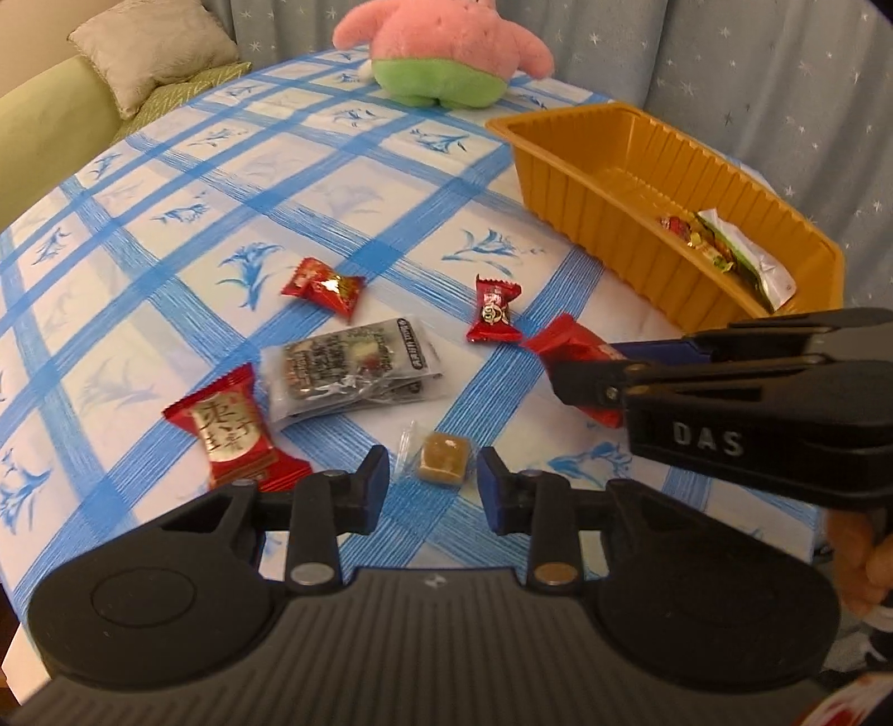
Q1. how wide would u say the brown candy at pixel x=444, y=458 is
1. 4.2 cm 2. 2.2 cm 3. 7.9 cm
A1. 2

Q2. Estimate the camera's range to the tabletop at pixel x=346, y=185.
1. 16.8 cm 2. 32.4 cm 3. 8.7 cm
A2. 2

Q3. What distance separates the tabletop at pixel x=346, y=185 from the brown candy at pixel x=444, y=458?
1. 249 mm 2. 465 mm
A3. 1

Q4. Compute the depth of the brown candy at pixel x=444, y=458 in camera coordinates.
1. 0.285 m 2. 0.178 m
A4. 2

